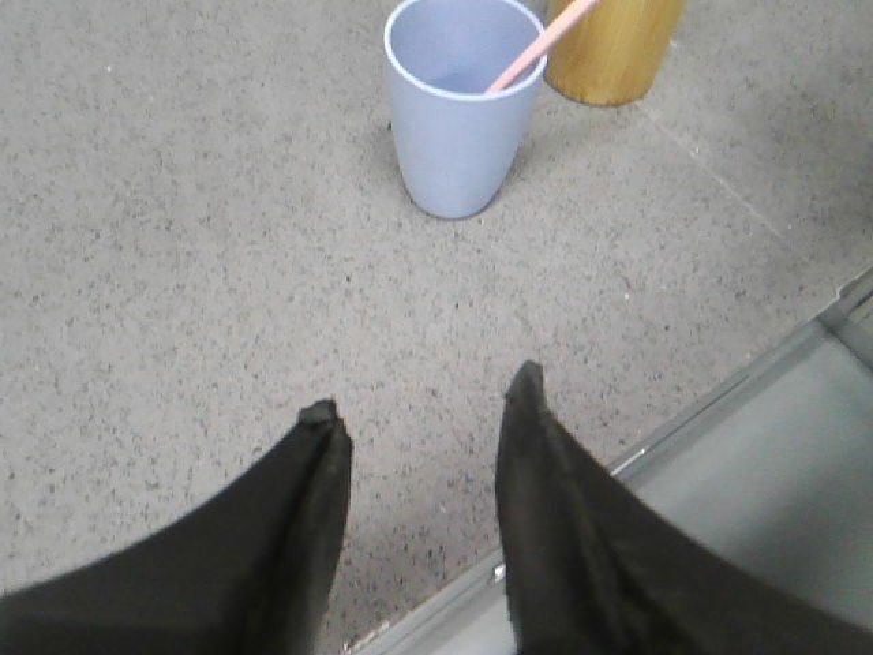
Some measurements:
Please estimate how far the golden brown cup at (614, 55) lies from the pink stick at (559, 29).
13.7 centimetres

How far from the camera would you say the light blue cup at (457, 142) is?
32.3 centimetres

